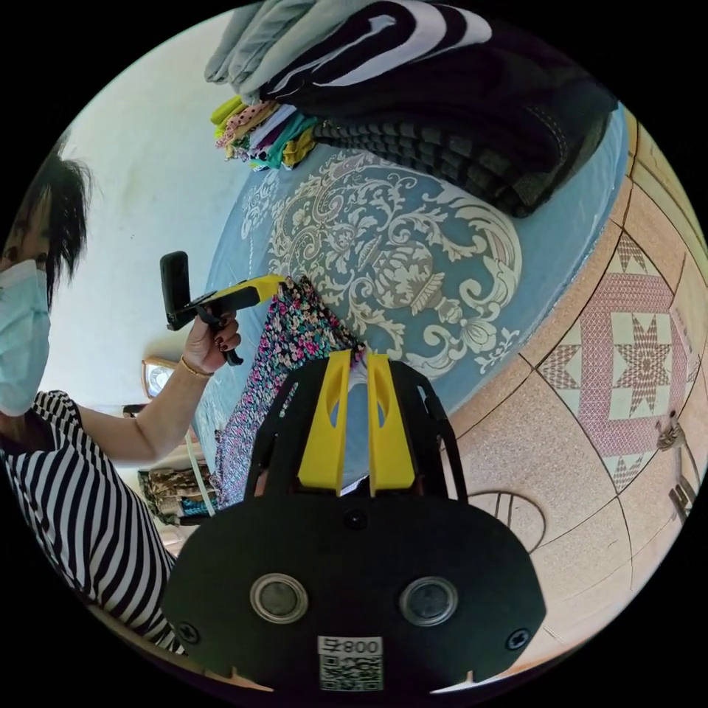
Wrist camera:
**Of the spot at column 462, row 264 and the spot at column 309, row 285, which has the smaller depth?**
The spot at column 462, row 264.

**From the camera's point of view, is the spot at column 525, row 409 or the spot at column 472, row 234 farther away?**
The spot at column 525, row 409.

**Which one is farther, camera-wise: the spot at column 248, row 360 or the spot at column 472, row 271?**
The spot at column 248, row 360.

**Would you say the spot at column 512, row 265 sits under 40 centimetres away from the camera? (Y/N)**
Y.

